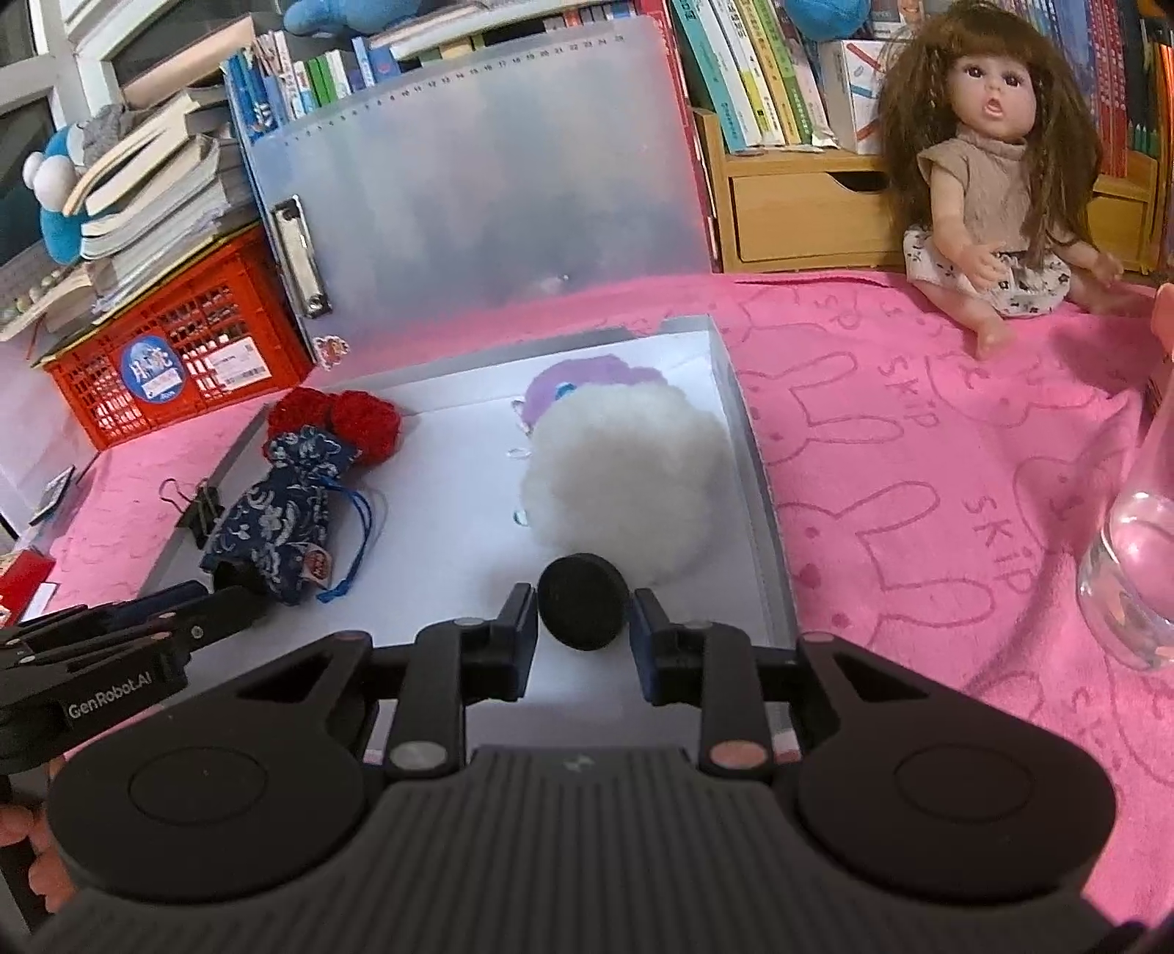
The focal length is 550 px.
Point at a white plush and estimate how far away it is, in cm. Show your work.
Position in the image: (621, 468)
Edges: (529, 461), (710, 497)
Apparent size = √((710 - 529)² + (497 - 461)²) = 185 px
True size ≈ 6.8 cm
Distance from the camera = focal length · true size / apparent size = 550 · 6.8 / 185 = 20.2 cm
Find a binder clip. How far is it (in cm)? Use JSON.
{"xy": [202, 511], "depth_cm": 25.9}
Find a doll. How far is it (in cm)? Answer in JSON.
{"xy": [988, 133], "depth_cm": 23.1}
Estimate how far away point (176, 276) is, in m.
0.354
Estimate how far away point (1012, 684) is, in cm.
13.0
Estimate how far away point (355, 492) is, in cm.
25.6
